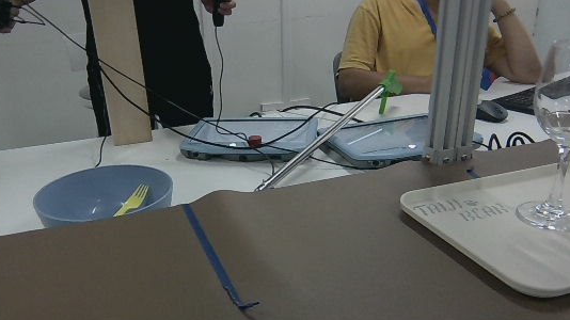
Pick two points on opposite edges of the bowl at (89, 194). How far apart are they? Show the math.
Physical span: about 19.6 cm
Edges: (33, 204), (172, 181)
Span in the image = sqrt((172 - 33)^2 + (204 - 181)^2) = 141 px
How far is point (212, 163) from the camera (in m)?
1.039
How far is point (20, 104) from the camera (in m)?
2.275
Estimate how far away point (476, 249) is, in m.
0.515
